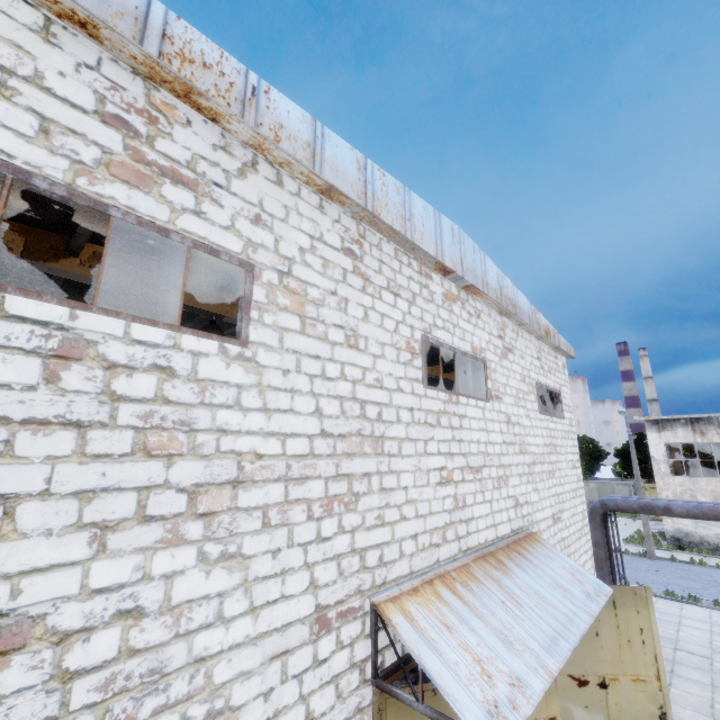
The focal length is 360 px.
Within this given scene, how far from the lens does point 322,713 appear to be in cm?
400

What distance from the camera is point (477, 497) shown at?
740 centimetres

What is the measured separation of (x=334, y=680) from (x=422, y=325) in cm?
538

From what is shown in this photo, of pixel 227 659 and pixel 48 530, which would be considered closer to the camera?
pixel 48 530

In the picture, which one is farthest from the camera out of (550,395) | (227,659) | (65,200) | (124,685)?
(550,395)

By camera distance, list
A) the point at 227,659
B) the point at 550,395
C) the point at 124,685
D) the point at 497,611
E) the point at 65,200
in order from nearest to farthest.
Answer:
the point at 124,685
the point at 65,200
the point at 227,659
the point at 497,611
the point at 550,395

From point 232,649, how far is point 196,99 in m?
5.65

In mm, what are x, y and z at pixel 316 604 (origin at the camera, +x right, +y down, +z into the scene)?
(-502, 2838, 4176)

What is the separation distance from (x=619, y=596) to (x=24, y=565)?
431 inches

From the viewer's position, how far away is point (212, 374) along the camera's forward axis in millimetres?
3711

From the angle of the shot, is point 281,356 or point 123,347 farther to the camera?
point 281,356

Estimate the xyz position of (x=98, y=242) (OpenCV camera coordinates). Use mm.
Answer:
(-5148, -2314, 7086)

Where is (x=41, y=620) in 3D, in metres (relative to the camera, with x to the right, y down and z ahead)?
(-2.23, 1.82, 2.52)

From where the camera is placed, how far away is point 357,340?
17.9ft

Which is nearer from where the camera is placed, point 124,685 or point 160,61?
point 124,685

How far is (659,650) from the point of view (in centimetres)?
805

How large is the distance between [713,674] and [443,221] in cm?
1752

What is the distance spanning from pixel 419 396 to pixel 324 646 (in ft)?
12.4

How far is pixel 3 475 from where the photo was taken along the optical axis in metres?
2.50

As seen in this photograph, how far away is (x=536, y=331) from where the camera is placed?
37.7 feet

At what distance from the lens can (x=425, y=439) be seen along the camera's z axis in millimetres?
6371

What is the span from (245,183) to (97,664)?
480 cm

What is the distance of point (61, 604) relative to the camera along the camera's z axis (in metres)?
2.61
